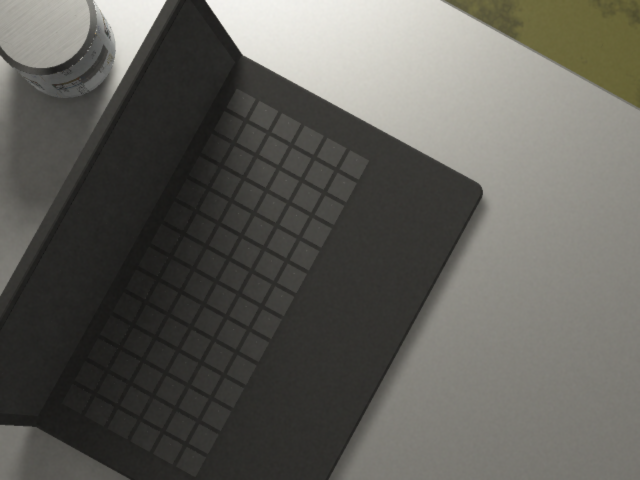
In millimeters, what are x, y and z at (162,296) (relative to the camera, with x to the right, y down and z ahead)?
(-115, 41, 1177)

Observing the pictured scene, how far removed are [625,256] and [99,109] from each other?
0.405 meters

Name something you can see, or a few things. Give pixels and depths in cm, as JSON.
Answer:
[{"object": "laptop", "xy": [222, 270], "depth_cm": 118.0}]

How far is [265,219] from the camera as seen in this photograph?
1182 millimetres

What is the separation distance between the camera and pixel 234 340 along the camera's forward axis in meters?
1.175

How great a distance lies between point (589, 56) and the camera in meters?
2.051

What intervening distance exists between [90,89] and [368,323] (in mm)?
268

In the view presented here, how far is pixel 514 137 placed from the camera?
1.198 m

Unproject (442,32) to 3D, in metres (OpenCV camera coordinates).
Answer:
(0.091, -0.155, 1.203)

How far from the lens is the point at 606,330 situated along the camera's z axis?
1189mm

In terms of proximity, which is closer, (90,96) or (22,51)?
(22,51)

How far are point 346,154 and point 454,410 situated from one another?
20.4 cm

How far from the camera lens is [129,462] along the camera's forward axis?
1171mm

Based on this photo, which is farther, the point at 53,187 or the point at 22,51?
the point at 53,187

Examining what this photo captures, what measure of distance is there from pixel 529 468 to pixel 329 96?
1.022ft

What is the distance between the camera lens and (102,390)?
46.18 inches

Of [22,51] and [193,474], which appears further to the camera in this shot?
[193,474]

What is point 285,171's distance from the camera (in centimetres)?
118.5
